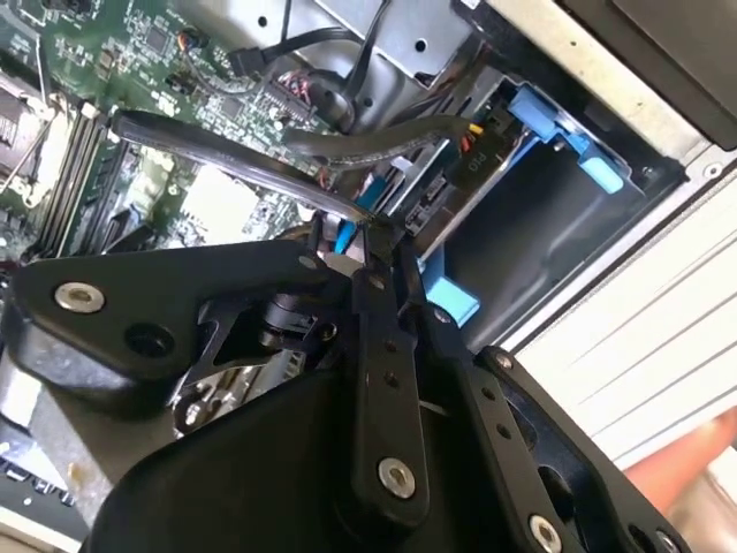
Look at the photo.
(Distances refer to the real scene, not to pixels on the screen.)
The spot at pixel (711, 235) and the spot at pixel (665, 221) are 8.7 inches apart.
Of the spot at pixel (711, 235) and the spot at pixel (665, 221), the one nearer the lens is the spot at pixel (665, 221).
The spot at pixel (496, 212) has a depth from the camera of 10.8 inches.
